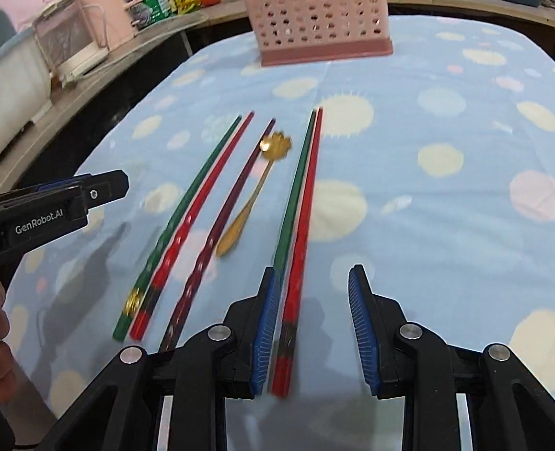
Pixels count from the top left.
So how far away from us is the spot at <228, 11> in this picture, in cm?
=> 61.4
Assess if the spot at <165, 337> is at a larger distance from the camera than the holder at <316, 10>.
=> No
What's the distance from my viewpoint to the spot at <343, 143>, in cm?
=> 22.9
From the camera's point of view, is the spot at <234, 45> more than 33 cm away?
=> Yes
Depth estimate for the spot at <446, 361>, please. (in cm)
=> 6.2
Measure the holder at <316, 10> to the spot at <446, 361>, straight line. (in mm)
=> 377
